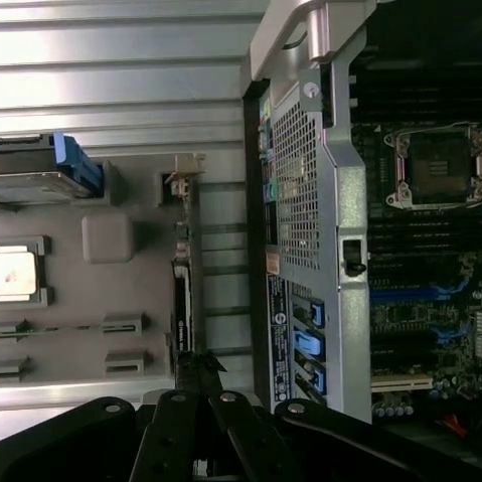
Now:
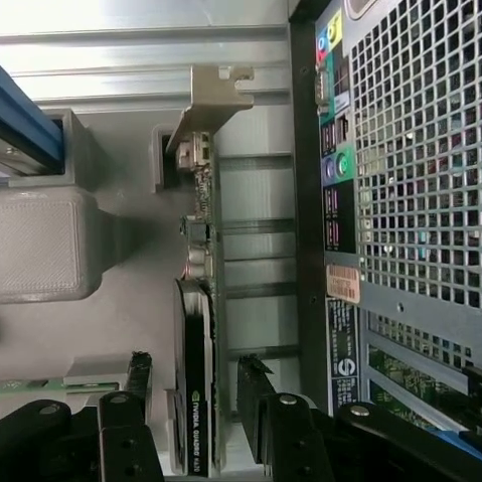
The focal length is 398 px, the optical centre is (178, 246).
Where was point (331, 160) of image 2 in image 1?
[267, 187]
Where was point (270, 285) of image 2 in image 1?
[233, 267]
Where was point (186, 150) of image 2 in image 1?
[176, 185]
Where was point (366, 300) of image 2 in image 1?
[281, 272]
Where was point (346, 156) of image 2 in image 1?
[273, 186]
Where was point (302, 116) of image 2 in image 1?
[251, 158]
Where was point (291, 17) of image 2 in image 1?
[243, 96]
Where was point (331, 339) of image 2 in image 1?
[270, 300]
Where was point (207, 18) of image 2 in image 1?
[192, 93]
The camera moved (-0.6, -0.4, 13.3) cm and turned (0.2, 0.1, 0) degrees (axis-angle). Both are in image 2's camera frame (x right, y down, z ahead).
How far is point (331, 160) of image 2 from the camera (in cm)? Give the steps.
Match in image 1: (267, 187)
Lens distortion: small
With the camera's turn undone = (267, 187) rotated by (-0.2, -0.1, 0) degrees = (266, 188)
Parallax in x = 266 - 331 = -65 px
Pixels from centre = 266 - 178 = 88 px
Depth = (focal length * move right - pixels from centre * move ahead) / parallax = (398 * (-0.6) - 88 * 13.3) / (-65) = (-238.8 - 1170.4) / (-65) = -1409.2 / (-65) = 21.7 cm
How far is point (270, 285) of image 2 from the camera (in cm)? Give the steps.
Match in image 1: (233, 267)
Lens distortion: small
With the camera's turn undone = (233, 267) rotated by (-0.2, -0.1, 0) degrees = (232, 268)
Parallax in x = 232 - 270 = -38 px
Pixels from centre = 232 - 178 = 54 px
Depth = (focal length * move right - pixels from centre * move ahead) / parallax = (398 * (-0.6) - 54 * 13.3) / (-38) = (-238.8 - 718.2) / (-38) = -957 / (-38) = 25.2 cm
